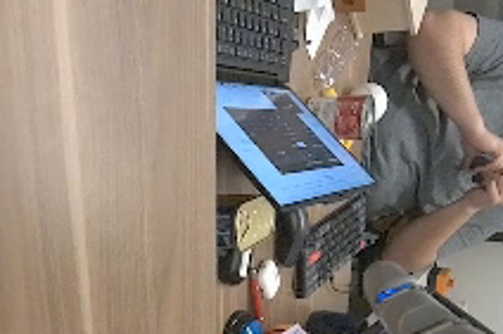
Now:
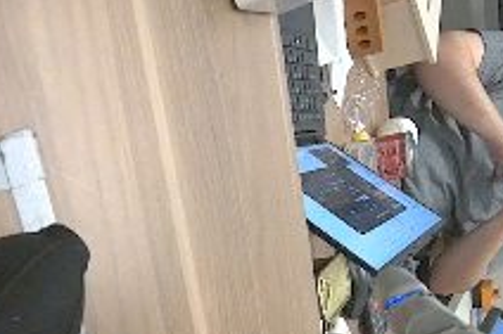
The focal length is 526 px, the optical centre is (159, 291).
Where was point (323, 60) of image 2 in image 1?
[300, 6]
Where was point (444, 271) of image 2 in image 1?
[396, 246]
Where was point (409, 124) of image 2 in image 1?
[378, 90]
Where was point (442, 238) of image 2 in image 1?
[404, 216]
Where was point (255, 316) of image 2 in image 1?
[140, 211]
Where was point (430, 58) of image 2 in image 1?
[412, 28]
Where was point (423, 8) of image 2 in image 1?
out of view
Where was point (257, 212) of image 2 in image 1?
[158, 117]
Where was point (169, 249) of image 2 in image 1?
[52, 123]
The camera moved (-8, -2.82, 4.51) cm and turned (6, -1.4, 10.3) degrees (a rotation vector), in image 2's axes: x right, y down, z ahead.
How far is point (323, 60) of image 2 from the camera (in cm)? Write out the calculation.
Match in image 1: (300, 6)
Lens distortion: small, but non-square pixels can throw off triangulation
Depth ≈ 78.8 cm
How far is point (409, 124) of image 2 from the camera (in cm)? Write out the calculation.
Match in image 1: (378, 90)
Lens distortion: small, but non-square pixels can throw off triangulation
Depth ≈ 95.2 cm
